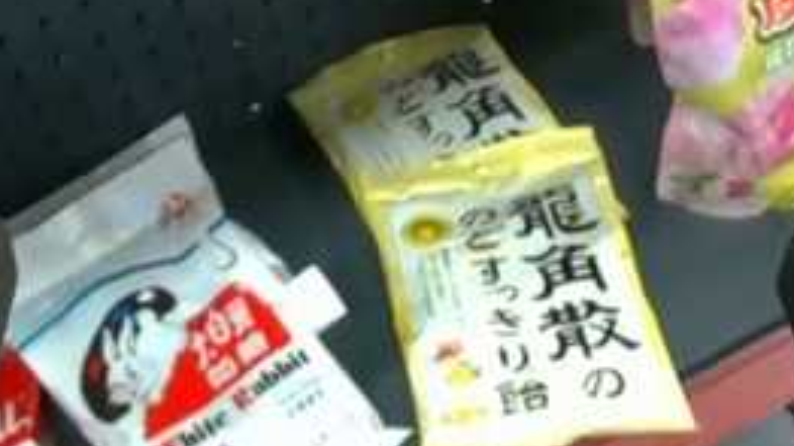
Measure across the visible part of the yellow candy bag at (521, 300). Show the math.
Actual span ≈ 12.4 cm
Edge pixels: (397, 327), (637, 276)
Span in the image = √((637 - 397)² + (327 - 276)²) = 245 px
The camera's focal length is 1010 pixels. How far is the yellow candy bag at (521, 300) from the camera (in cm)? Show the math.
Distance from the camera = focal length · actual span / span in the image = 1010 · 12.4 / 245 = 51.1 cm
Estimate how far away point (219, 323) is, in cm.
50.4
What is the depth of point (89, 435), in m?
0.495
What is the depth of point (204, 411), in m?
0.490
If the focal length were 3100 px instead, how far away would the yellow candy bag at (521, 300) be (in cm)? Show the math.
Distance from the camera = focal length · actual span / span in the image = 3100 · 12.4 / 245 = 156.9 cm
